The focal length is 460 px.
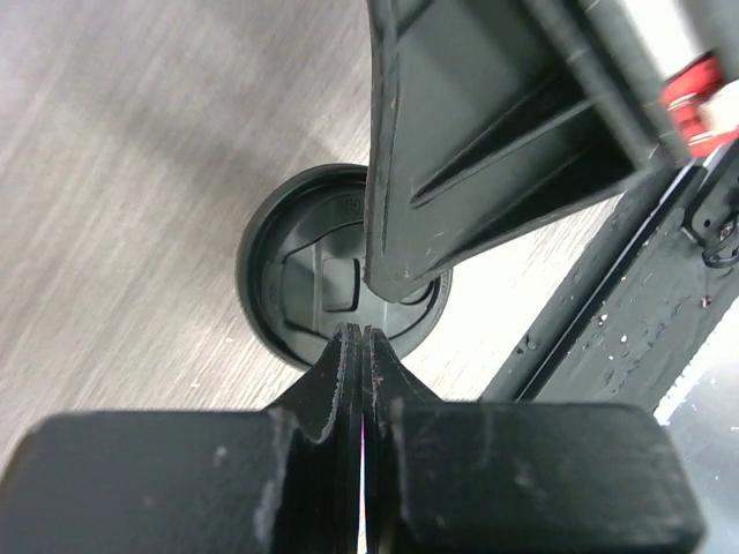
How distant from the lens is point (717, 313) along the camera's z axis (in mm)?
362

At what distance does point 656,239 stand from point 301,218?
0.295m

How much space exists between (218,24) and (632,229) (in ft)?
1.015

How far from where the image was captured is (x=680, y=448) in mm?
391

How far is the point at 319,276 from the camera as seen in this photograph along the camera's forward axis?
16.4 cm

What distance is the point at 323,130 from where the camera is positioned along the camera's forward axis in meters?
0.257

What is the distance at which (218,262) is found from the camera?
10.21 inches

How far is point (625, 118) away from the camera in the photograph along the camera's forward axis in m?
0.088

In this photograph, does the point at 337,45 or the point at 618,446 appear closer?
the point at 618,446

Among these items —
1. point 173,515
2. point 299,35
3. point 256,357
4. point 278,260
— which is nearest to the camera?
point 173,515

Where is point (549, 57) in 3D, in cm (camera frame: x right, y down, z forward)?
(3.7, -4.6, 9.2)

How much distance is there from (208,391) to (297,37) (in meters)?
0.210

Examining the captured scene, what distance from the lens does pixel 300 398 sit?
0.279ft

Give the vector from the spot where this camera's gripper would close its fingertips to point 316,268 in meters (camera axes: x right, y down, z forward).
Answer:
(-0.016, -0.022, 0.013)

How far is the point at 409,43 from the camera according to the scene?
3.54 inches

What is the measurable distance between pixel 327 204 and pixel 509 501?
139mm

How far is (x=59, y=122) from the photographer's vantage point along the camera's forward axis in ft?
0.735

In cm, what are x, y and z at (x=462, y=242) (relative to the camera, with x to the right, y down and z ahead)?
(2.6, -1.0, 12.7)

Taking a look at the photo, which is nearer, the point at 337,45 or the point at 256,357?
the point at 337,45

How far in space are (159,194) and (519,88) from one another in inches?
8.09

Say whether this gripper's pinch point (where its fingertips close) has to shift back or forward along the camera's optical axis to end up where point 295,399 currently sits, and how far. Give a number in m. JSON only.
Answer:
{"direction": "back", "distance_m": 0.065}

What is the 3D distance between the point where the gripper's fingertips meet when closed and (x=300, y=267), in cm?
3.3

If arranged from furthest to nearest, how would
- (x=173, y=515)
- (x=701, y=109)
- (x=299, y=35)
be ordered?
(x=299, y=35), (x=701, y=109), (x=173, y=515)

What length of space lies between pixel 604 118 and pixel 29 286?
27.4 cm

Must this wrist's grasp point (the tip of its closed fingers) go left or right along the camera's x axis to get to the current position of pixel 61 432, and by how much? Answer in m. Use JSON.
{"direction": "left", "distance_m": 0.019}

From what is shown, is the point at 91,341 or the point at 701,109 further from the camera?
the point at 91,341

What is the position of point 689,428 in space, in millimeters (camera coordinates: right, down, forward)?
(276, 129, 388)
